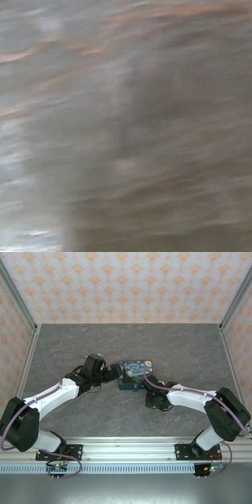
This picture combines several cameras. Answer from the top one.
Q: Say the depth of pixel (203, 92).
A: 86 mm.
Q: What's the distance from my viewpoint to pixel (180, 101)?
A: 87 mm.
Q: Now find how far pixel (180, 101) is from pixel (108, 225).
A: 30 mm.
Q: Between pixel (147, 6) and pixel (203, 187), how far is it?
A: 37 mm.
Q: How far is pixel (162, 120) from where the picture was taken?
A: 88 mm.
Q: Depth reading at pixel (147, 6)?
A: 85 mm.
